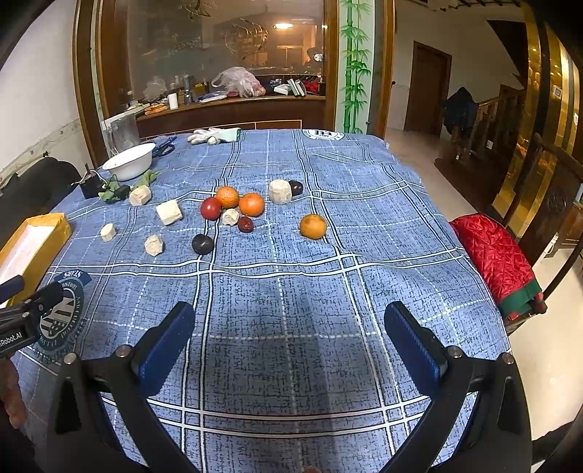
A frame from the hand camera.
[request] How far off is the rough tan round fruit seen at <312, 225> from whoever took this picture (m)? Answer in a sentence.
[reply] The rough tan round fruit seen at <312, 225> is at a depth of 0.259 m.
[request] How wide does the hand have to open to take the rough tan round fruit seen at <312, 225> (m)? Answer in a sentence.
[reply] In reality, the rough tan round fruit seen at <312, 225> is 0.032 m wide.
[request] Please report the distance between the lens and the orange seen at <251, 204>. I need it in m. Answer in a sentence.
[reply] The camera depth at the orange seen at <251, 204> is 0.293 m.
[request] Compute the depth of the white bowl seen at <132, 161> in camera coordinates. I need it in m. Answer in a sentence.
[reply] The distance from the camera to the white bowl seen at <132, 161> comes out to 0.393 m.
